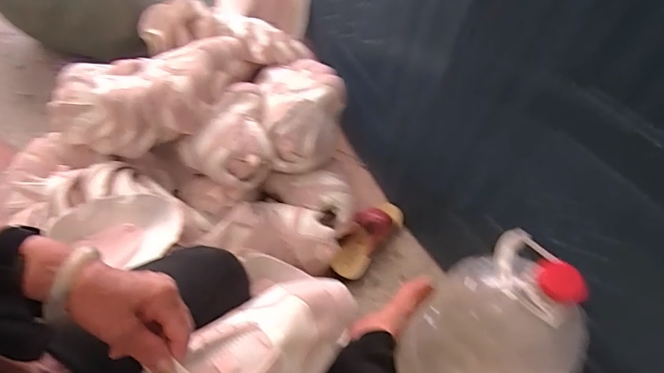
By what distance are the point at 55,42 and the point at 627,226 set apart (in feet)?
4.514

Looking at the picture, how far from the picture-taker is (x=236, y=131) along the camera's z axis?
809mm

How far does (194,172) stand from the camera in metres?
0.933

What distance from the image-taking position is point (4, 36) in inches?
49.28

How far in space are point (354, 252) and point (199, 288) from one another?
483 mm

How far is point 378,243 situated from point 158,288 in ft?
2.227

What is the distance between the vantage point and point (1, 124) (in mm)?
1050

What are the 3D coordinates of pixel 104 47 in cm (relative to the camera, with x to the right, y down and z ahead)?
(-63.2, -38.3, 112.1)

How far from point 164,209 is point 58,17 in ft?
2.234

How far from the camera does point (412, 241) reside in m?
0.976

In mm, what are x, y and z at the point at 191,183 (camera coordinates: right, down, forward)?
(-325, -7, 934)

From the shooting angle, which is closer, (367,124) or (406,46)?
(406,46)

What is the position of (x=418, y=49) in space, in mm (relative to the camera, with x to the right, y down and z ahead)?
(161, -264, 829)

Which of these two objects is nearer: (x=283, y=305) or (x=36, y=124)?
(x=283, y=305)

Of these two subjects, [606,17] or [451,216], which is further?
[451,216]

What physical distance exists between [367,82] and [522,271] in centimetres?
59.1

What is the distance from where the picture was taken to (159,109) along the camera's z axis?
0.752 metres

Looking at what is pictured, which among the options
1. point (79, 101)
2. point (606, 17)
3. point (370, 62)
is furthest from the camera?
point (370, 62)

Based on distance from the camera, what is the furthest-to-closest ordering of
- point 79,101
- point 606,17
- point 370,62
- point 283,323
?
1. point 370,62
2. point 79,101
3. point 606,17
4. point 283,323

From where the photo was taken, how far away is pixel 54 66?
1198 mm

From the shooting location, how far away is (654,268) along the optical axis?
56.1 cm

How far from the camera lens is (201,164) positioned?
82.9 cm

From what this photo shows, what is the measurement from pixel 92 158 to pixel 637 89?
931 millimetres
